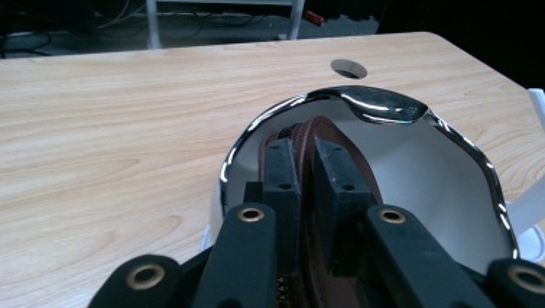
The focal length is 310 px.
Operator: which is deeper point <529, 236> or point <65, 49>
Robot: point <65, 49>
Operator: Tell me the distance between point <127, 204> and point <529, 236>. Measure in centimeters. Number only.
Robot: 29.9
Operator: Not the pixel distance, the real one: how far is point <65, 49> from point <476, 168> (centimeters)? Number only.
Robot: 178.8
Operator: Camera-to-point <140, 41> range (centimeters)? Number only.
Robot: 163.7
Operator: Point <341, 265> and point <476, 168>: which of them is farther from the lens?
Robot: point <476, 168>
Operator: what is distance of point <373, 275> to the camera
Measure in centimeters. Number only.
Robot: 6.9
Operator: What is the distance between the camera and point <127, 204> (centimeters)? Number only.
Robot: 21.9
